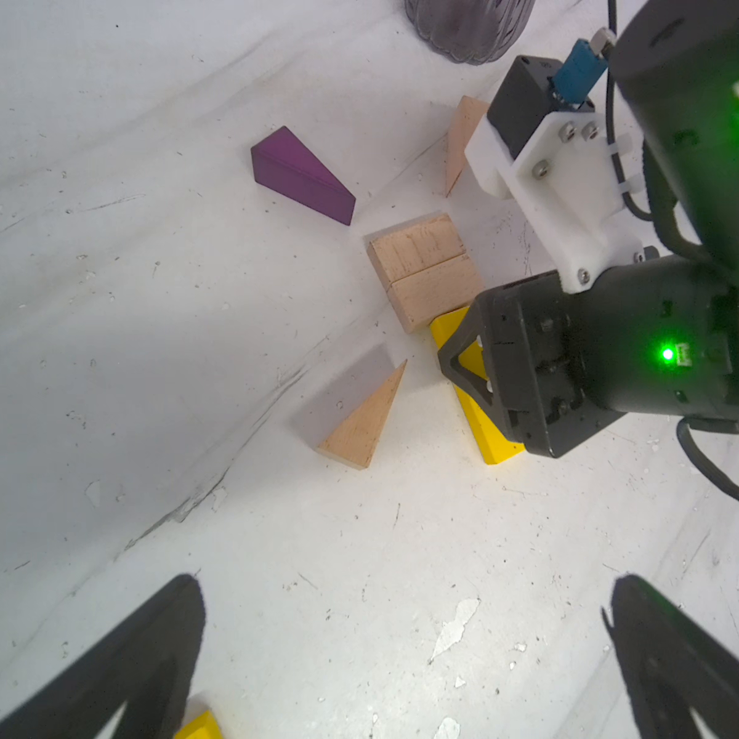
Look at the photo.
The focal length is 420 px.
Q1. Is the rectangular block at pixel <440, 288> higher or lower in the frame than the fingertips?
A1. Higher.

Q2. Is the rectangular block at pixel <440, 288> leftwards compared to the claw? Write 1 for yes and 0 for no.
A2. 0

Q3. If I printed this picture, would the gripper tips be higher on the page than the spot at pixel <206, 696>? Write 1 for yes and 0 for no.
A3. 1.

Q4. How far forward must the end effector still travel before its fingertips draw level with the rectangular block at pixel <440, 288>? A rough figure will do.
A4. 0.19 m.

